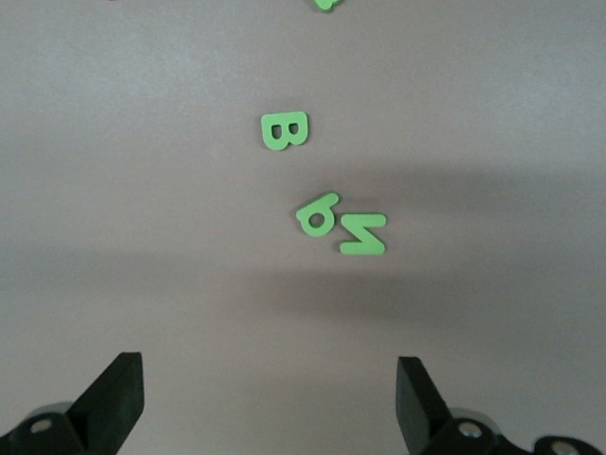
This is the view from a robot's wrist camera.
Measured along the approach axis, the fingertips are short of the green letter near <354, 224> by 15 cm.
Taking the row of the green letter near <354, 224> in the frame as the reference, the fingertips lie below it.
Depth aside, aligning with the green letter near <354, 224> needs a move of 5 cm right and 4 cm up.
